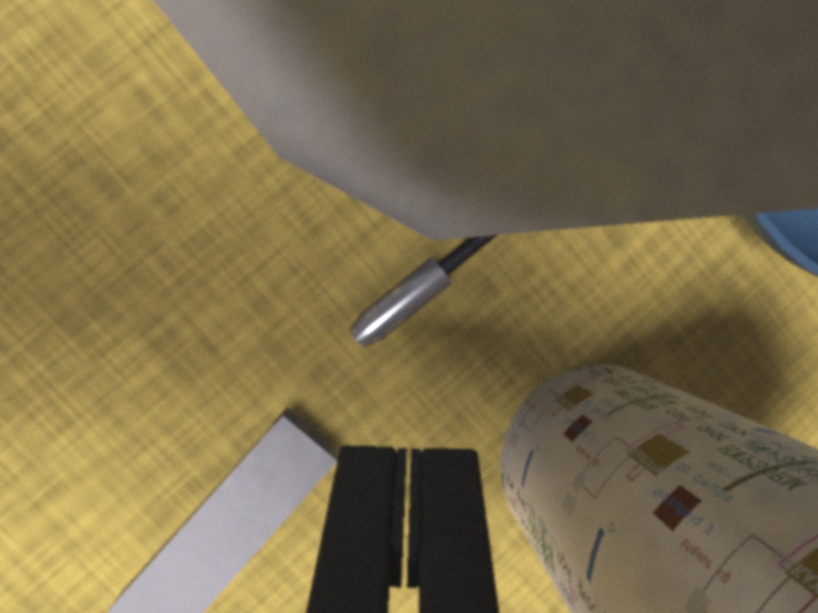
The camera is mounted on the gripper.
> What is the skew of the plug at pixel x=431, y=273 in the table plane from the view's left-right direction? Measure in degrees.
38°
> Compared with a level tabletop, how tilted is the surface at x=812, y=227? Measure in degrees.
35°
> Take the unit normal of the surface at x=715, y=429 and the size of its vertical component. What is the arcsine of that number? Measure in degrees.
0°
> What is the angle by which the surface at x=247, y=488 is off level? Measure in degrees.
0°
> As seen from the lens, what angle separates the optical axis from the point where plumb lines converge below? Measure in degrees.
9°
